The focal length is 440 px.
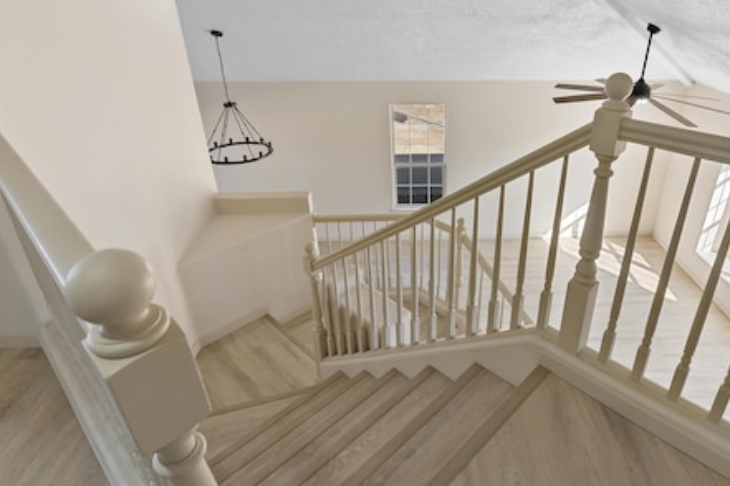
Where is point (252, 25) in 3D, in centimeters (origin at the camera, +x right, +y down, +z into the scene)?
(-109, -220, 448)

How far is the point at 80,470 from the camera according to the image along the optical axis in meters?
1.45

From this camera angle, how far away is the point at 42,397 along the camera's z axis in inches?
67.0

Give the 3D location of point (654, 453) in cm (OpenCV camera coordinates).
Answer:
(87, 63, 126)

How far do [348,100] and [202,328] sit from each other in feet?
12.3

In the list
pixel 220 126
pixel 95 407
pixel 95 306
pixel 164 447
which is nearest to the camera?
pixel 95 306

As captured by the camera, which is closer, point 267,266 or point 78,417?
point 78,417

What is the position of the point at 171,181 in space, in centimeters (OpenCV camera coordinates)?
(-138, -47, 345)

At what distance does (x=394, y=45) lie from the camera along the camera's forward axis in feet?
15.2

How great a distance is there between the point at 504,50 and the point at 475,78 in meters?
1.05

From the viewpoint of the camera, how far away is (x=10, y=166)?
1136 millimetres

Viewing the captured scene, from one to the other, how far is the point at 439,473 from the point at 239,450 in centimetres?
145

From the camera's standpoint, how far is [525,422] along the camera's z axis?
4.73ft

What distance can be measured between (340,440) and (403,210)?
16.9 feet

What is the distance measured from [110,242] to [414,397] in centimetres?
184

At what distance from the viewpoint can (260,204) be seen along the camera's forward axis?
4.24 meters

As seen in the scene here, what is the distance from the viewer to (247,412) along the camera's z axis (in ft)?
10.3

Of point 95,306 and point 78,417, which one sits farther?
point 78,417

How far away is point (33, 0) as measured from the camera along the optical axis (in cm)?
207

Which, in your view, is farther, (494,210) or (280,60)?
(494,210)

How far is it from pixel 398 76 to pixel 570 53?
7.12 ft

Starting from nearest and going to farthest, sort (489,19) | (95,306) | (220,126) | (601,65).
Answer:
(95,306) < (489,19) < (601,65) < (220,126)

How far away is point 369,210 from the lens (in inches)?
277
